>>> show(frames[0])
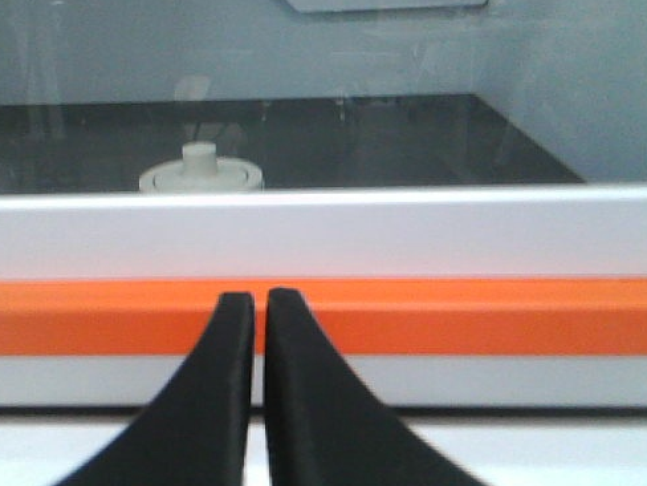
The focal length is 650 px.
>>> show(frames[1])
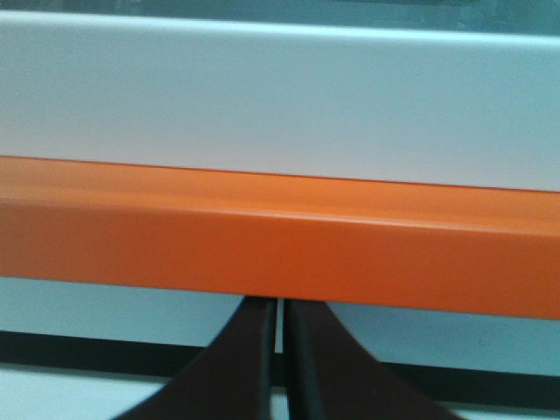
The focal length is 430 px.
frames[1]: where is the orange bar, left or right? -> right
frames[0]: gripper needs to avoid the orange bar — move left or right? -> right
